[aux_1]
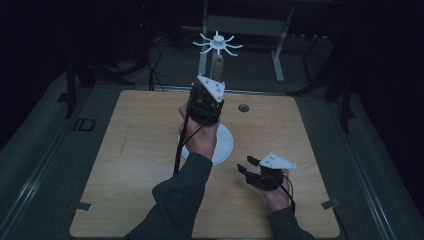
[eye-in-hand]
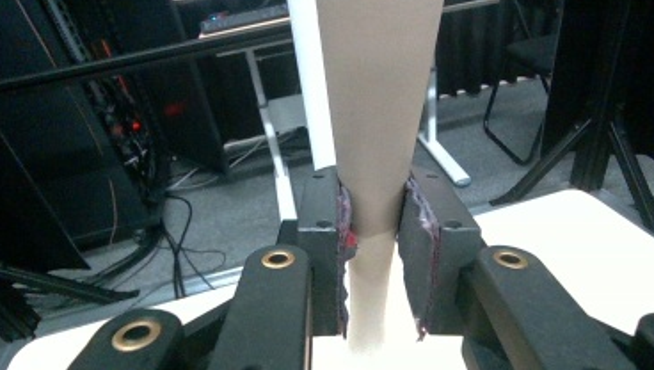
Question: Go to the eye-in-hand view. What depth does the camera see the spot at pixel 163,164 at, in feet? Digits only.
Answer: 6.4

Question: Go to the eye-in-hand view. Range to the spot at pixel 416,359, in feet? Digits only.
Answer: 1.3

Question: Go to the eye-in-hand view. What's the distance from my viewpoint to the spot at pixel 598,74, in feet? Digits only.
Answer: 4.2

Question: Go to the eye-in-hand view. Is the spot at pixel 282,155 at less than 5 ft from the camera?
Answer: No

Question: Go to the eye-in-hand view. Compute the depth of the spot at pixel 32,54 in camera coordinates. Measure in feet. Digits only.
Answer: 3.8

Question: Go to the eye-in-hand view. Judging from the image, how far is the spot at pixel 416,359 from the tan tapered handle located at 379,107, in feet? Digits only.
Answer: 1.2

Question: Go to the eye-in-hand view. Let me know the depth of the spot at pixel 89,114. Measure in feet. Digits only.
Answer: 4.2

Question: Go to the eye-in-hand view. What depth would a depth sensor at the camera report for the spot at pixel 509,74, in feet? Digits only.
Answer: 7.7

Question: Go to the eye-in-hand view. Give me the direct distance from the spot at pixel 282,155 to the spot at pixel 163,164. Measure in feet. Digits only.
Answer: 2.0

